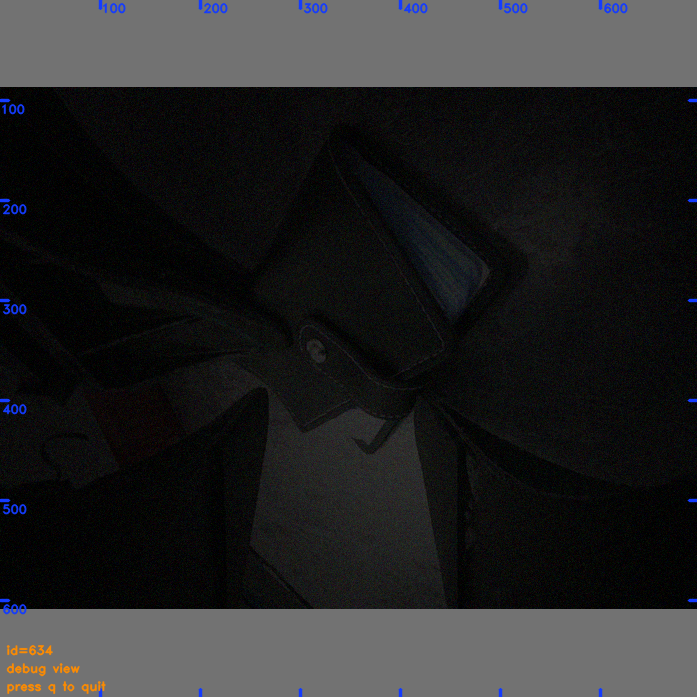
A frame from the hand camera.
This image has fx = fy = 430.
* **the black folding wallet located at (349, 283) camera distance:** 13.3 centimeters
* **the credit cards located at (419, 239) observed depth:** 11.9 centimeters
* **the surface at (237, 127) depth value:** 18.1 centimeters
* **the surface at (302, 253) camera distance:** 14.4 centimeters
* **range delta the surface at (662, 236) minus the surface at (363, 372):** -4.8 centimeters
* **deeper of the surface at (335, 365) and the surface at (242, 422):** the surface at (335, 365)
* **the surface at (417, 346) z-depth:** 12.4 centimeters
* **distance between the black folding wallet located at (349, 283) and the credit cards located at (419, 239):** 2.6 centimeters
